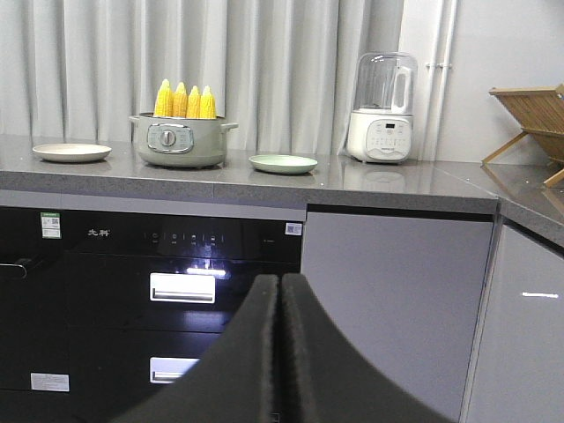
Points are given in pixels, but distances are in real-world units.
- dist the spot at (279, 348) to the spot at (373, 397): 1.5 in.
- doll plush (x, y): Not in frame.
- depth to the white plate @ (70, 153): 44.9 in.
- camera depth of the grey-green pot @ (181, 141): 44.1 in.
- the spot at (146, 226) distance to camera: 42.4 in.
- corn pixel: (185, 100)
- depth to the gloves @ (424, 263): Not in frame.
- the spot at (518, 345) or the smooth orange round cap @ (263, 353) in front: Not visible.
